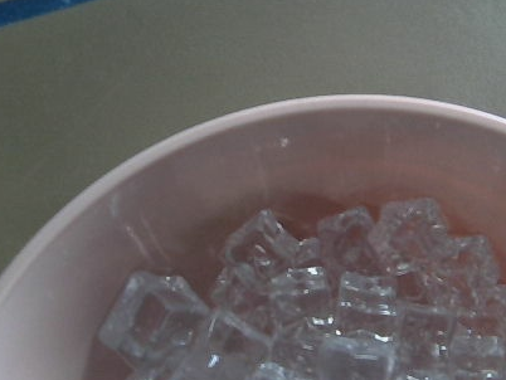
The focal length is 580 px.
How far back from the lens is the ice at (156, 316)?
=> That's 187 millimeters.
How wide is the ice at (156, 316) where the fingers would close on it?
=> Close to 27 millimeters.
